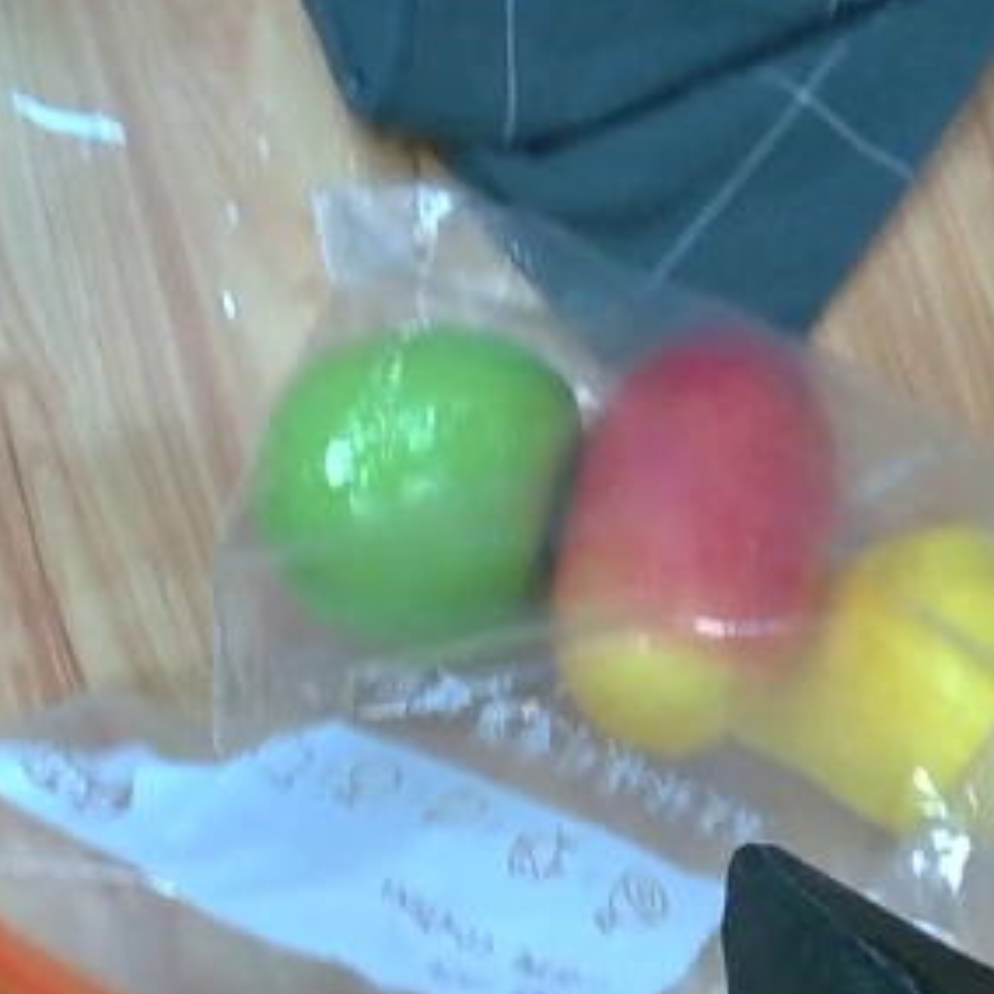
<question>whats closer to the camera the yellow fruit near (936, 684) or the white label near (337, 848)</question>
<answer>the white label</answer>
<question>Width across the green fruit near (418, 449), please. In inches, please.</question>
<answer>2.7 in</answer>
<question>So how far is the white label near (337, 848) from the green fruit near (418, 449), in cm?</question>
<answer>9.8 cm</answer>
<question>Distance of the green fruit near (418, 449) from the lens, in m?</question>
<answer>0.296 m</answer>
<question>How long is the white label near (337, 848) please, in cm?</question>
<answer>10.7 cm</answer>
